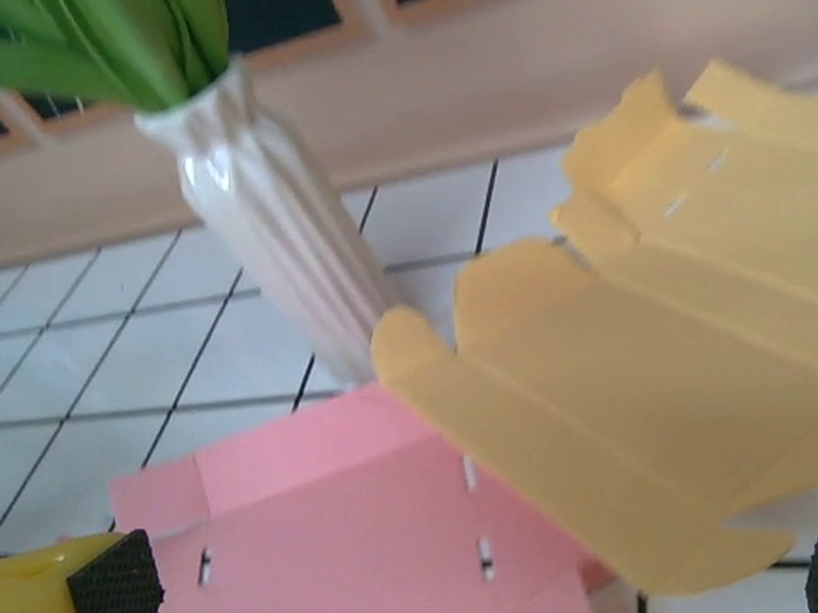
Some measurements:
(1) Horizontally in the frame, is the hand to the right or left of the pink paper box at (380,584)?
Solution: right
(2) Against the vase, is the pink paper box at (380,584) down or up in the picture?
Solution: down
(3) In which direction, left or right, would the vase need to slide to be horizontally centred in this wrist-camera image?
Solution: right
